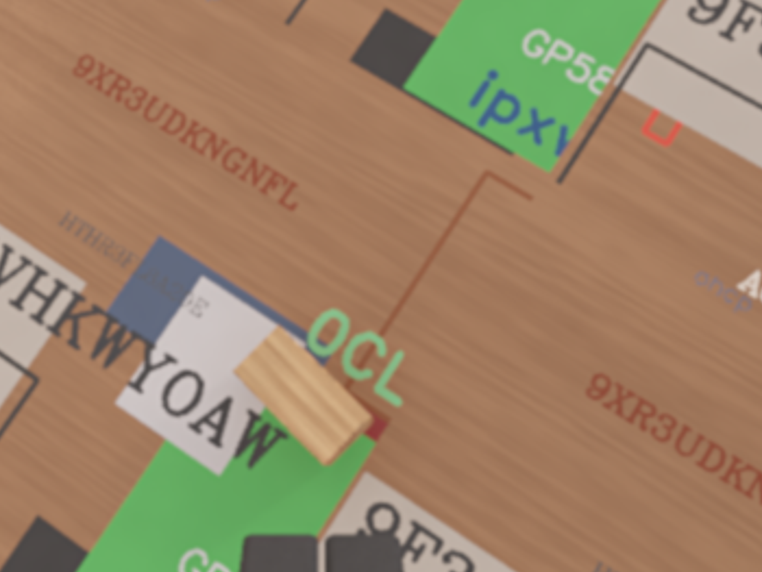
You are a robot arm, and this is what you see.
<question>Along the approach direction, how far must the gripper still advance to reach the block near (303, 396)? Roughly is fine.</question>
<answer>Approx. 19 cm</answer>
